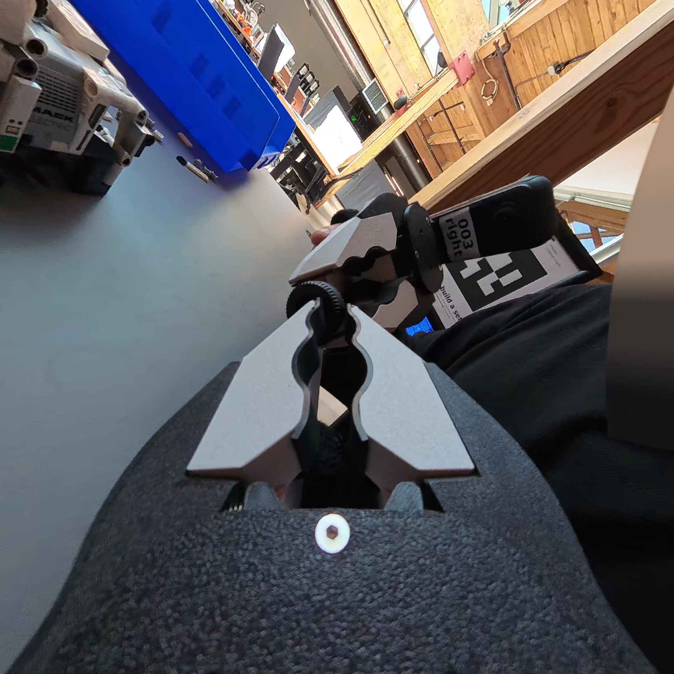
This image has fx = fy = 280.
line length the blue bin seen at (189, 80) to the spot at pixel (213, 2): 3.945 m.
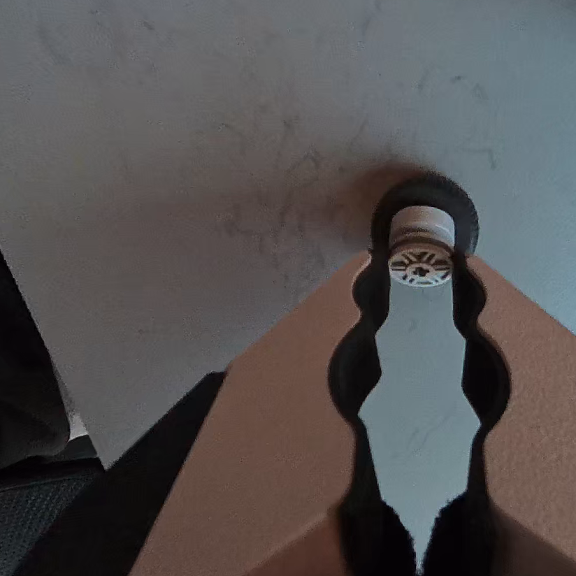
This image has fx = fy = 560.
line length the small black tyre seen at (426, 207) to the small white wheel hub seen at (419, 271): 0.018 m.
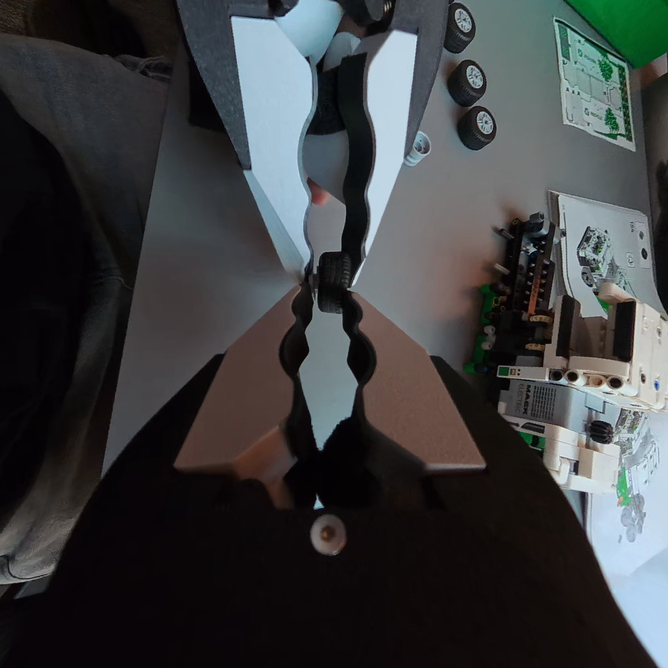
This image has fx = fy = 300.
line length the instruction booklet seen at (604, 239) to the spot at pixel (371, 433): 0.391 m.
